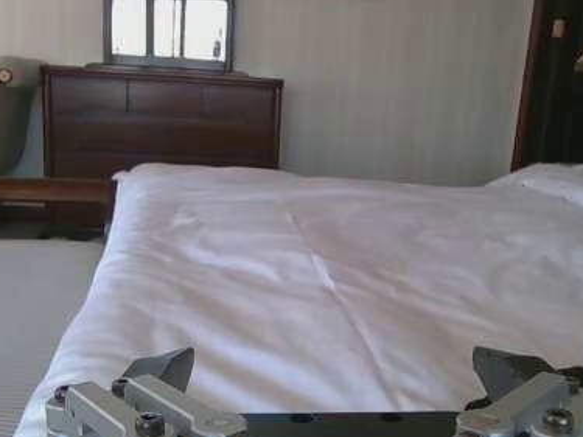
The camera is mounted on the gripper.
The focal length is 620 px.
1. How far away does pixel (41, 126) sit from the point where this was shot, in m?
3.258 metres
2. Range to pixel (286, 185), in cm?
142.1 centimetres
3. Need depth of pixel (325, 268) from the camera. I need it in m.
0.818 metres
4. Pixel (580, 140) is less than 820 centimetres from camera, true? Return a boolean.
true
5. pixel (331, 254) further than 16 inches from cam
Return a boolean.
true
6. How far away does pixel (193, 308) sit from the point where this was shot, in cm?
67.4 centimetres
